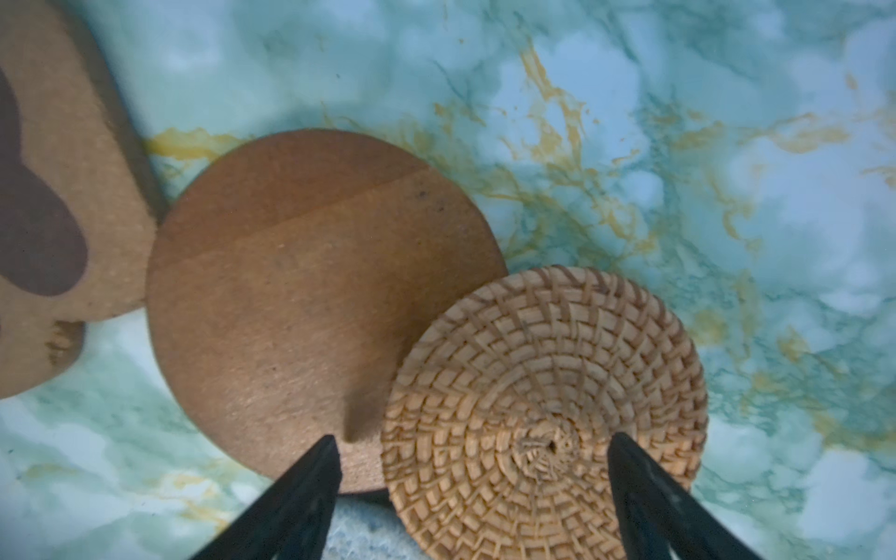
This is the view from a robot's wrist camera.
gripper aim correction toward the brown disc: Left: 4.9 cm; up: 3.5 cm.
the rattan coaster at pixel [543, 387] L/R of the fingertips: Right.
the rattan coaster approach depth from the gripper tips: 0.9 cm.
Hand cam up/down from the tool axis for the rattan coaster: Up.
